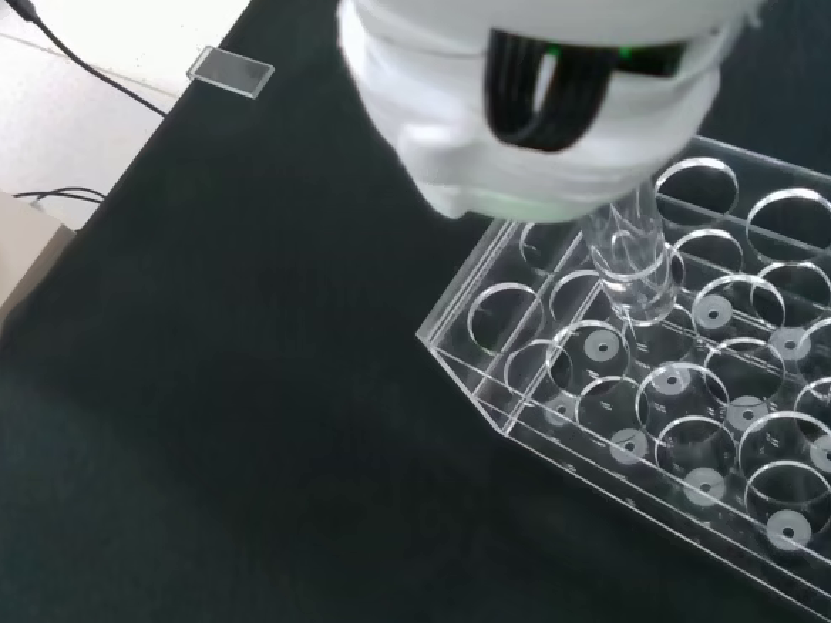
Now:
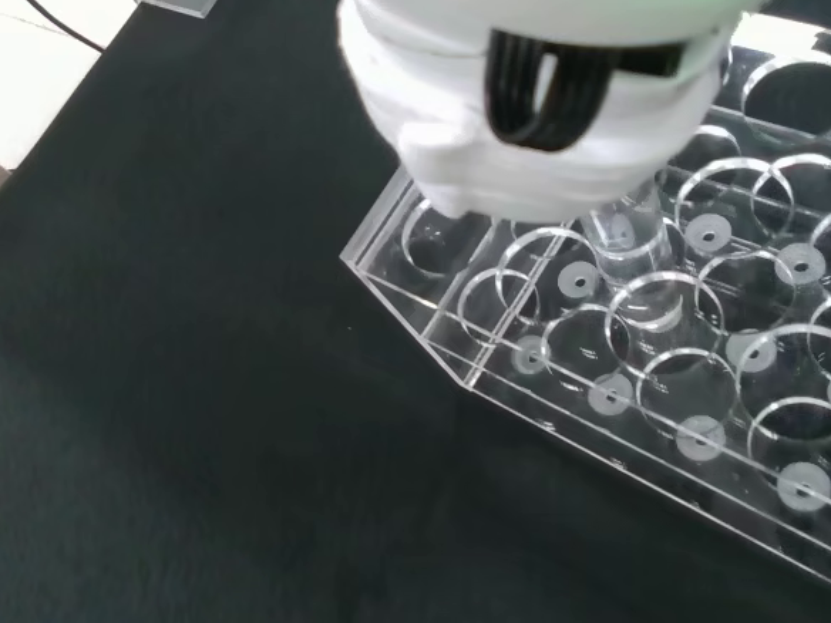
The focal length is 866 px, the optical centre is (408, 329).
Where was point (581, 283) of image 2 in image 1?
[603, 349]
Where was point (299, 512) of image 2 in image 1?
[356, 539]
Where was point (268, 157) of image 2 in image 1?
[322, 223]
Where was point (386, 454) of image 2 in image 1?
[432, 491]
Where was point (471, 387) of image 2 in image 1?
[507, 434]
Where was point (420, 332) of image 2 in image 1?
[472, 391]
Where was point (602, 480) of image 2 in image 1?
[620, 518]
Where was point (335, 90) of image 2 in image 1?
[382, 166]
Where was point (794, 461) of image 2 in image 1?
[781, 509]
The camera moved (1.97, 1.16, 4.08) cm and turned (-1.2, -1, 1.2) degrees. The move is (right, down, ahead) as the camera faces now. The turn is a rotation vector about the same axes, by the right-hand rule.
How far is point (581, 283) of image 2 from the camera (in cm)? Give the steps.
In image 1: (603, 349)
Lens distortion: small
Corrected for the turn = (603, 349) rotated by (1.2, 1, -1.2) degrees = (619, 327)
Disparity in y = 327 − 283 = 44 px
Pixels from centre = 327 − 329 = -2 px
Depth = (focal length × move down − pixels from centre × move ahead) ÷ disparity = (866 × 1.16 − (-2) × 4.08) ÷ 44 = (1004.56 − (-8.16)) ÷ 44 = 1012.72 ÷ 44 = 23.0 cm
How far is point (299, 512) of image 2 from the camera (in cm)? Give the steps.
In image 1: (356, 539)
Lens distortion: small
Corrected for the turn = (356, 539) rotated by (1.2, 1, -1.2) degrees = (376, 521)
Disparity in x = 376 − 299 = 77 px
Pixels from centre = 376 − 408 = -32 px
Depth = (focal length × move right − pixels from centre × move ahead) ÷ disparity = (866 × 1.97 − (-32) × 4.08) ÷ 77 = (1706.02 − (-130.56)) ÷ 77 = 1836.58 ÷ 77 = 23.9 cm
